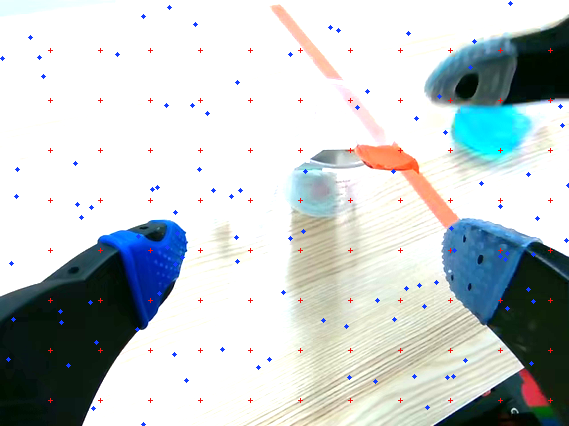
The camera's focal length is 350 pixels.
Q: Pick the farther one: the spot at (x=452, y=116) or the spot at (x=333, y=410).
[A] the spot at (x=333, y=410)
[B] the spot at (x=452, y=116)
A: B
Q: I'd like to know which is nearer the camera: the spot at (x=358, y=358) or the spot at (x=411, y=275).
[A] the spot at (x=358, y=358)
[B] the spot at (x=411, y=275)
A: A
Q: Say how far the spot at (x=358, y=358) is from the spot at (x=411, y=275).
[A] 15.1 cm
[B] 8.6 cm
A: B
